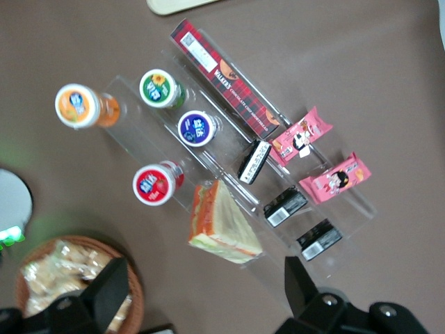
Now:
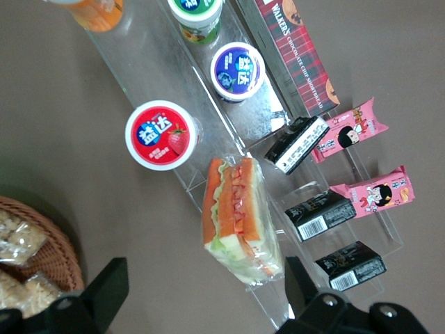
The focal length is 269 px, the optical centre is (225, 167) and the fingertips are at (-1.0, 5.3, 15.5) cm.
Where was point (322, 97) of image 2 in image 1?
[265, 123]
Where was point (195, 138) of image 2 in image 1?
[171, 182]
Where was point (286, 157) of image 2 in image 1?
[246, 173]
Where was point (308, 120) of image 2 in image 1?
[255, 144]
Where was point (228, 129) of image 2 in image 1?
[202, 164]
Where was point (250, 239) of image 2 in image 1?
[210, 234]
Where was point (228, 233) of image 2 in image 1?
[198, 233]
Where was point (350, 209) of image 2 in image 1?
[302, 198]
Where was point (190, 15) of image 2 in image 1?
[157, 103]
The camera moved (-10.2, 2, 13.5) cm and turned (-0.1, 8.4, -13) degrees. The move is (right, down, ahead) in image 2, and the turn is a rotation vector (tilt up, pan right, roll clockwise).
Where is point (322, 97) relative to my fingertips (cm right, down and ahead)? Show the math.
Same point in image 1: (265, 123)
Lens distortion: small
Corrected for the turn = (265, 123) rotated by (0.1, -8.4, 13) degrees = (234, 129)
Shift in x = 234 − 322 = -88 px
Pixels from centre = 234 − 225 = 9 px
Depth = (focal length × move right − pixels from centre × move ahead) ÷ shift = (269 × (-10.2) − 9 × 13.5) ÷ (-88) = (-2743.8 − 121.5) ÷ (-88) = -2865.3 ÷ (-88) = 32.6 cm
Right of the camera = (x − centre x) × depth ÷ focal length = (322 − 225) × 32.6 ÷ 269 = 11.8 cm
Down from the camera = (y − centre y) × depth ÷ focal length = (97 − 167) × 32.6 ÷ 269 = -8.5 cm
From the fingertips = (right, down, depth) − fingertips = (11.8, -8.5, 32.6) − (-1.0, 5.3, 15.5) = (12.8, -13.8, 17.1) cm
Is that point where the fingertips would close? no
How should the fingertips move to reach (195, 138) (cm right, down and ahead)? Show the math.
Same point in image 1: (171, 182)
Lens distortion: small
Corrected for the turn = (171, 182) rotated by (0.1, -8.4, 13) degrees = (127, 165)
Shift in x = 127 − 195 = -68 px
Pixels from centre = 127 − 225 = -98 px
Depth = (focal length × move right − pixels from centre × move ahead) ÷ shift = (269 × (-10.2) − (-98) × 13.5) ÷ (-68) = (-2743.8 − (-1323)) ÷ (-68) = -1420.8 ÷ (-68) = 20.9 cm
Right of the camera = (x − centre x) × depth ÷ focal length = (195 − 225) × 20.9 ÷ 269 = -2.3 cm
Down from the camera = (y − centre y) × depth ÷ focal length = (138 − 167) × 20.9 ÷ 269 = -2.3 cm
From the fingertips = (right, down, depth) − fingertips = (-2.3, -2.3, 20.9) − (-1.0, 5.3, 15.5) = (-1.3, -7.6, 5.4) cm
Is that point where the fingertips would close? no
